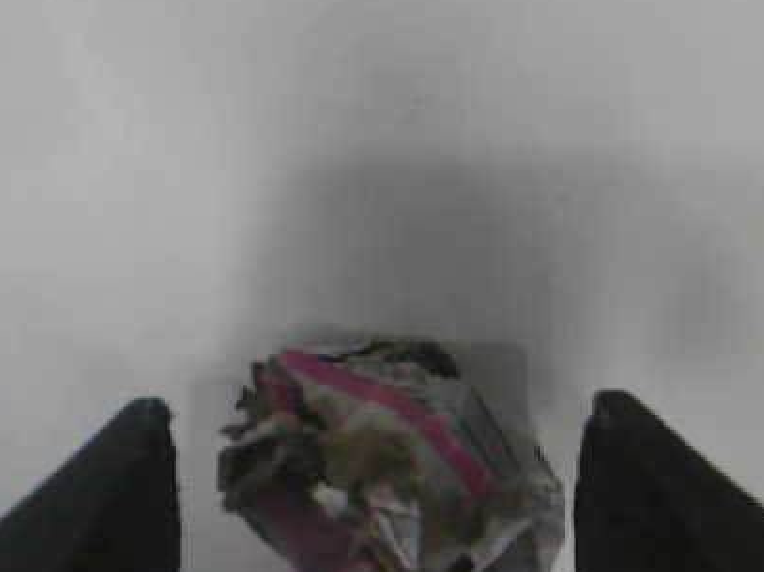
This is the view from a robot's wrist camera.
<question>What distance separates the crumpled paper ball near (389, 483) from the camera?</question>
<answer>10.5 cm</answer>
